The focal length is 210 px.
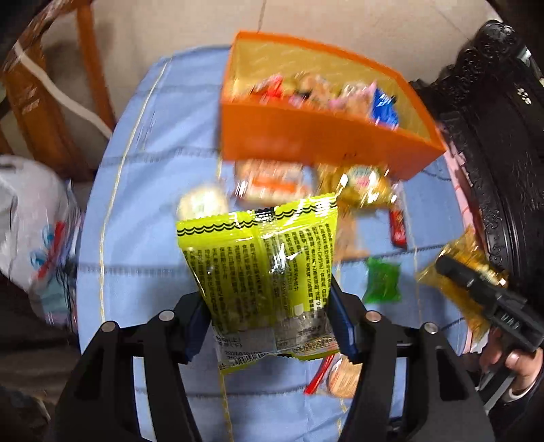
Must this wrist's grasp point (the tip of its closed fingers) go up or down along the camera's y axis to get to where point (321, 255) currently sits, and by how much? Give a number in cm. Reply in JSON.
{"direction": "up", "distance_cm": 2.1}

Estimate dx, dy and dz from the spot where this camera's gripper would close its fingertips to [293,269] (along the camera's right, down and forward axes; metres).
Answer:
(0.010, -0.016, -0.042)

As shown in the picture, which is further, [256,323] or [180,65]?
[180,65]

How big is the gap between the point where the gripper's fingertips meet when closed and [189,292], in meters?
0.140

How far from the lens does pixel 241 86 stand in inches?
13.63

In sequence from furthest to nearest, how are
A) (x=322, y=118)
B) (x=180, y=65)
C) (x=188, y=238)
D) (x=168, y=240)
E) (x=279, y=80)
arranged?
1. (x=180, y=65)
2. (x=279, y=80)
3. (x=168, y=240)
4. (x=322, y=118)
5. (x=188, y=238)

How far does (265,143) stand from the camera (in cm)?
24.7

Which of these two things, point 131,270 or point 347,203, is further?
point 347,203

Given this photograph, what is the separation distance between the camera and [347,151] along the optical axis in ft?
0.855

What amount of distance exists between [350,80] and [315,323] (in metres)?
0.449

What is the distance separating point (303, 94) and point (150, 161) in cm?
28.5

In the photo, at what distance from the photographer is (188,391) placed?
0.592 feet

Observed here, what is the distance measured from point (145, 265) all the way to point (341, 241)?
244 mm

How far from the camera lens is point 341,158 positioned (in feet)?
0.907

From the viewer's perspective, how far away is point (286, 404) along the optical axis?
0.196 metres

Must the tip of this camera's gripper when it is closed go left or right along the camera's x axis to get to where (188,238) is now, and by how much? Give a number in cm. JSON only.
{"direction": "left", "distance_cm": 3.2}

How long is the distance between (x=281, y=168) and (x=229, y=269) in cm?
21.7

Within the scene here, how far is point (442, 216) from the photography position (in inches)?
14.02

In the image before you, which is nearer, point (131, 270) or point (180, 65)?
point (131, 270)

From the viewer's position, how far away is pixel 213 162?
0.284 m

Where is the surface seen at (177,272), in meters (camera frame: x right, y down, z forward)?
(-0.109, 0.057, 0.228)

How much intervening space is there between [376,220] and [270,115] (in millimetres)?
230

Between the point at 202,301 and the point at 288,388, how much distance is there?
21.4 cm

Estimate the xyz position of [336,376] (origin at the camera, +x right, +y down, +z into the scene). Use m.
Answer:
(0.087, 0.197, 0.208)

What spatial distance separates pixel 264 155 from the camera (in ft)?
0.885

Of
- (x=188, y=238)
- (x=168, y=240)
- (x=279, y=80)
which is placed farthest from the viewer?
(x=279, y=80)

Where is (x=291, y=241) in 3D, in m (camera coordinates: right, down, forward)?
(0.009, 0.007, 0.085)
